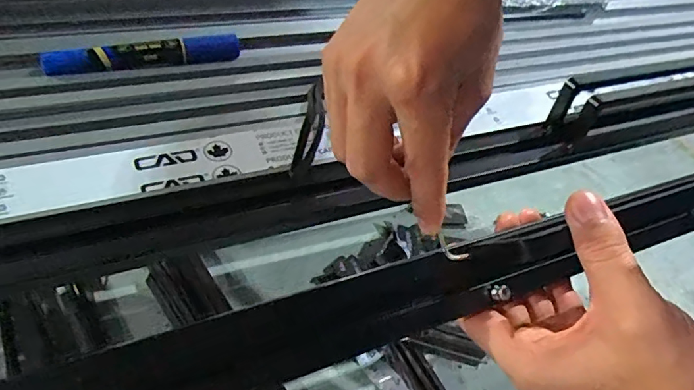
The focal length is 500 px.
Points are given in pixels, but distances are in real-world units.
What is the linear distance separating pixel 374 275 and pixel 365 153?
0.206ft

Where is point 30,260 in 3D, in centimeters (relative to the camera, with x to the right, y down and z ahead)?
(-15.9, 3.3, 25.0)

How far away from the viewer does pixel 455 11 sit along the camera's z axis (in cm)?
22.4

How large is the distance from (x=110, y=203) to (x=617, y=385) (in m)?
0.276

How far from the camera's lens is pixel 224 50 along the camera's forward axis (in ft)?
1.302

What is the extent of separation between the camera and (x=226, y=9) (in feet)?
1.485

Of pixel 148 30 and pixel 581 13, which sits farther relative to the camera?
pixel 581 13

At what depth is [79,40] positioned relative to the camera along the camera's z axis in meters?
0.362

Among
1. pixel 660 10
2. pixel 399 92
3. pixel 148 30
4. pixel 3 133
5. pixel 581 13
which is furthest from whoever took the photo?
pixel 660 10

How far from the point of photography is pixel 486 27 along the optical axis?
233 millimetres

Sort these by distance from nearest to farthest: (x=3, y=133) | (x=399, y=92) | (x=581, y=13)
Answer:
(x=399, y=92) < (x=3, y=133) < (x=581, y=13)

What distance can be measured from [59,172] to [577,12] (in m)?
0.541

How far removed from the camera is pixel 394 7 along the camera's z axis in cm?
23.2

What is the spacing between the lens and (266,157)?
1.064 ft

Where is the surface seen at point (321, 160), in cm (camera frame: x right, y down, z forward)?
(-1.7, -2.3, 33.4)

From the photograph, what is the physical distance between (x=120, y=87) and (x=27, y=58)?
70 mm

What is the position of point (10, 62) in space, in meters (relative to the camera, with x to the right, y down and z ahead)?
(-0.234, -0.092, 0.347)

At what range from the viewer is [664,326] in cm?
21.4

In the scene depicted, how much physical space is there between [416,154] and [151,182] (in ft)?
0.523

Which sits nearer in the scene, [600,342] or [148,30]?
[600,342]

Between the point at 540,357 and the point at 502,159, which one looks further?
the point at 502,159

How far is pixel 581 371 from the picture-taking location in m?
0.240

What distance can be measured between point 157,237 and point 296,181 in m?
0.090
